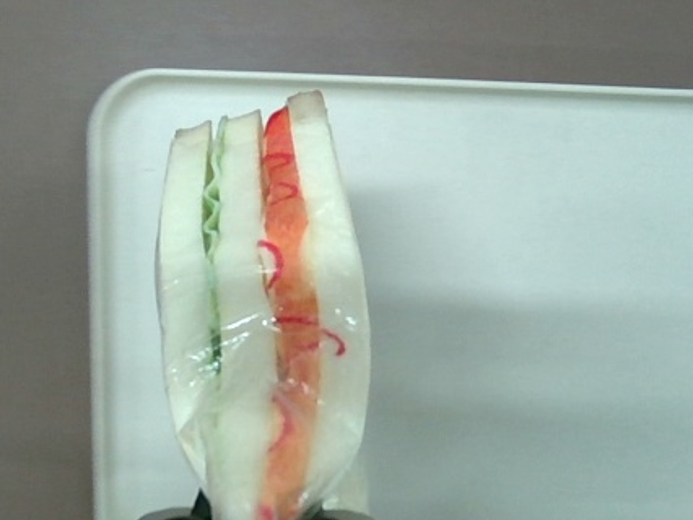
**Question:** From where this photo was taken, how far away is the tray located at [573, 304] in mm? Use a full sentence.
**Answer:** As far as I can tell, the tray located at [573, 304] is 325 millimeters from the camera.

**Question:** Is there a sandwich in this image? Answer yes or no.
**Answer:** yes

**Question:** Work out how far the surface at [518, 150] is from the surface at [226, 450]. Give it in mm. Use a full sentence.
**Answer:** The surface at [226, 450] lies at a distance from the surface at [518, 150] of about 238 millimeters.

